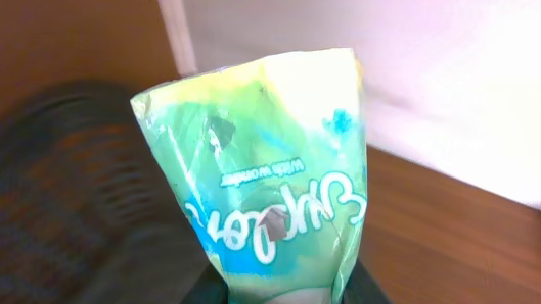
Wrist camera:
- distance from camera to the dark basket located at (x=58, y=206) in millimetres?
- Somewhere near 350 mm.
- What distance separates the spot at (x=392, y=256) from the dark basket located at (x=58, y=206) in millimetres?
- approx 457 mm
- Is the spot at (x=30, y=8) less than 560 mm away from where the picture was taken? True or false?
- True.
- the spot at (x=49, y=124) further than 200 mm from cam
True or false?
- True.
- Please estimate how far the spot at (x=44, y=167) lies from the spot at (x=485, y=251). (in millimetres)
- Somewhere around 621 mm.
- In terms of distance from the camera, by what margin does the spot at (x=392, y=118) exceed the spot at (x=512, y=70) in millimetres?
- 157 mm, approximately.
